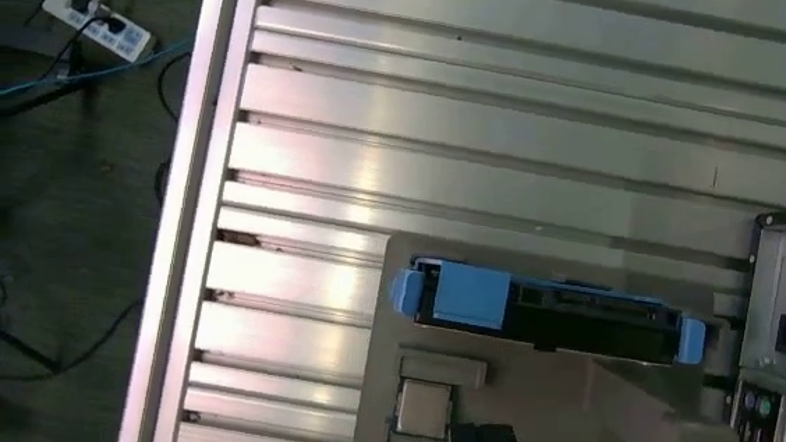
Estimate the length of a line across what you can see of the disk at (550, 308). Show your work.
Real size ≈ 2.6 cm
Edge pixels: (543, 349), (555, 282)
Size in pixels = sqrt((555 - 543)^2 + (349 - 282)^2) = 68 px
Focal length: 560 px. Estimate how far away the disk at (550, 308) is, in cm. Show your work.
Distance from the camera = focal length * real size / size in pixels = 560 * 2.6 / 68 = 21.4 cm
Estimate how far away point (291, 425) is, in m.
0.36
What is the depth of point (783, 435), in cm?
30.3
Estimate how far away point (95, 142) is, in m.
1.19
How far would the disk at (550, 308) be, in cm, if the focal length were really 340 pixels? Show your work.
Distance from the camera = focal length * real size / size in pixels = 340 * 2.6 / 68 = 13.0 cm
